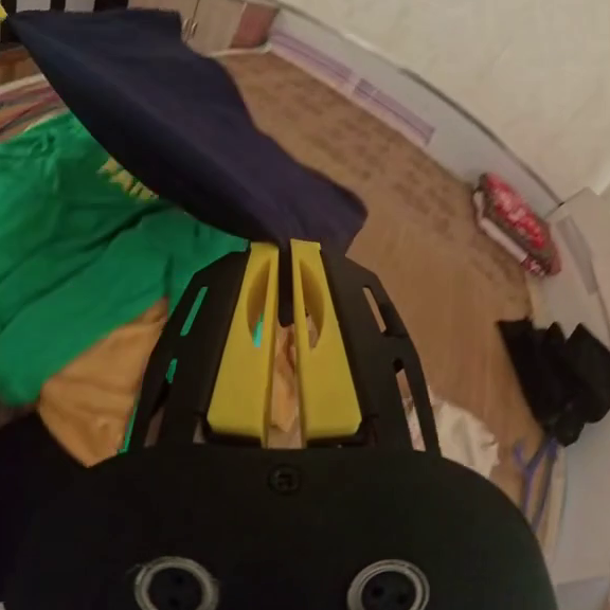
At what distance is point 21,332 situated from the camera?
0.857 feet

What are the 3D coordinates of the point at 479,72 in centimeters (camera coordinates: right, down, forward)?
(98.7, -117.9, 111.4)

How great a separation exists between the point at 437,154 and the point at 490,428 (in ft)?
4.939

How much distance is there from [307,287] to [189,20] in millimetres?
2082

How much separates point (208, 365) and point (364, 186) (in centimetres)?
99.5

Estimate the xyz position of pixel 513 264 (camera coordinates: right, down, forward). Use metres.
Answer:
(1.009, -0.152, 1.237)

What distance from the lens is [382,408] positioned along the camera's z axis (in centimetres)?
6.8

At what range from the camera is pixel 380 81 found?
1.356 m

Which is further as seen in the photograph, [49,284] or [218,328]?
[49,284]

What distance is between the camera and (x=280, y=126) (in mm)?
922

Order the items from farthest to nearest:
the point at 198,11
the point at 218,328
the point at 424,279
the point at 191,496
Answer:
the point at 198,11 → the point at 424,279 → the point at 218,328 → the point at 191,496

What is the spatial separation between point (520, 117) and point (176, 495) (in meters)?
1.958

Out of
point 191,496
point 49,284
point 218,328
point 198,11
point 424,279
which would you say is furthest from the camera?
point 198,11

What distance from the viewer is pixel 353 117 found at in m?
1.301

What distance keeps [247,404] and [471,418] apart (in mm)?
647

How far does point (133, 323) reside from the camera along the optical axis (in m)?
0.360

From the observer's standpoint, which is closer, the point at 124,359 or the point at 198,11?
the point at 124,359

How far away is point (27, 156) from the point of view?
0.345 metres

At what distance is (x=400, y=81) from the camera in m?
1.315

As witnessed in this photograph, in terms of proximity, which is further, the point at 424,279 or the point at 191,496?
the point at 424,279

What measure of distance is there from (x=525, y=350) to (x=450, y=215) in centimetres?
64.2

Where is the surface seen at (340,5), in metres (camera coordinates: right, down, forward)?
(0.251, -1.669, 1.119)

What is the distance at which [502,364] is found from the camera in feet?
2.604
